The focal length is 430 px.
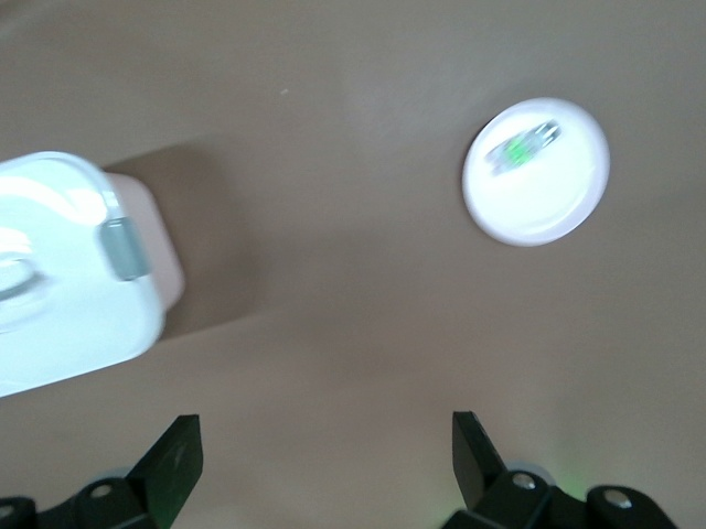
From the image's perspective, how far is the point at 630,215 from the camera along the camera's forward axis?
0.584 meters

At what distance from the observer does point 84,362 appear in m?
0.482

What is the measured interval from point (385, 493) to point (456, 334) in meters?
0.294

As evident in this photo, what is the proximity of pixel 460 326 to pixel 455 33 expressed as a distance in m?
0.396

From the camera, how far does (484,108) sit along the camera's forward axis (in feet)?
1.832

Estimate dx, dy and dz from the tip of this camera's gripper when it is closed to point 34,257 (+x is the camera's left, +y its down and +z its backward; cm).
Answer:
(33.5, -6.9, -29.1)

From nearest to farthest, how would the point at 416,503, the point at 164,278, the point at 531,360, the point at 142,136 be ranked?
the point at 164,278 → the point at 142,136 → the point at 531,360 → the point at 416,503

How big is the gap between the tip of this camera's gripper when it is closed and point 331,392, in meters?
0.508

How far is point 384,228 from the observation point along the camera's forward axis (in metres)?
0.597

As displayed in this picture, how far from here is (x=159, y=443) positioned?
0.420 feet

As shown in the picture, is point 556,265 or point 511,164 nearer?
point 511,164

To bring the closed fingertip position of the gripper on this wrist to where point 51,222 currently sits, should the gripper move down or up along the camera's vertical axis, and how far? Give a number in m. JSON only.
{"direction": "up", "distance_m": 0.106}

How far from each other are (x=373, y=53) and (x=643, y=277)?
0.487 metres

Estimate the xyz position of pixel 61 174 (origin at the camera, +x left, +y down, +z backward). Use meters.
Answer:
(0.302, -0.094, -0.434)

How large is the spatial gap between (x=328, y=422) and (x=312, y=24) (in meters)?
0.567

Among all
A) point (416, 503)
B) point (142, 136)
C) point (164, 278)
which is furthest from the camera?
point (416, 503)

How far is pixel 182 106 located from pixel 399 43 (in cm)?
29.7

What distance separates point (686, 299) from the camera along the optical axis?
608 mm

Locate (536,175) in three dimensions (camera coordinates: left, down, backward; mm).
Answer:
(-243, -122, -570)

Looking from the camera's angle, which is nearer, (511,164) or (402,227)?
(511,164)

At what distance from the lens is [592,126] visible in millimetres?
556

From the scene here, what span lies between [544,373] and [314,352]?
346mm

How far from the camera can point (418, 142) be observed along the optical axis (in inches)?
22.45

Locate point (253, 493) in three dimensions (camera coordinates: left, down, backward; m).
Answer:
(0.169, 0.374, -0.697)

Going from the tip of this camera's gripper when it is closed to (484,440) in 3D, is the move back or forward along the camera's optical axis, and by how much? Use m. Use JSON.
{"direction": "back", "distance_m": 0.036}

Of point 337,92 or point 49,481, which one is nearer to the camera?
point 337,92

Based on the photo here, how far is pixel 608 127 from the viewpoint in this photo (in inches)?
22.03
